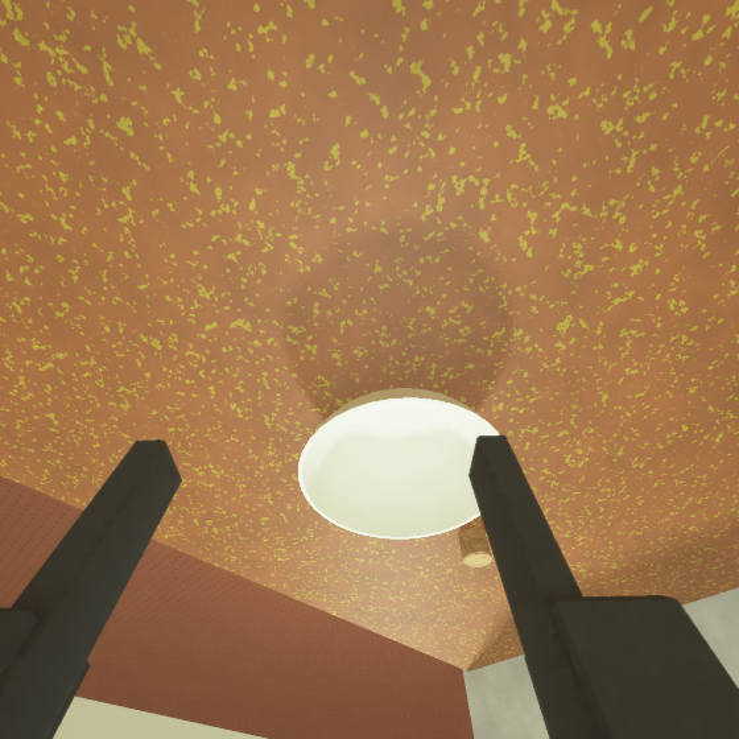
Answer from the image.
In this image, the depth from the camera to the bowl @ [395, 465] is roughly 32.3 cm.
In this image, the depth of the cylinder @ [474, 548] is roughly 36.6 cm.
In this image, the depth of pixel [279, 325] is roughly 25.1 cm.
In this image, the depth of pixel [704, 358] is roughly 26.5 cm.
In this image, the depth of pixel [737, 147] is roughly 19.1 cm.
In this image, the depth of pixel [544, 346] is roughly 26.0 cm.
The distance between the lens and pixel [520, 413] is 29.5 cm.
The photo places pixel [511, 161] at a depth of 19.5 cm.
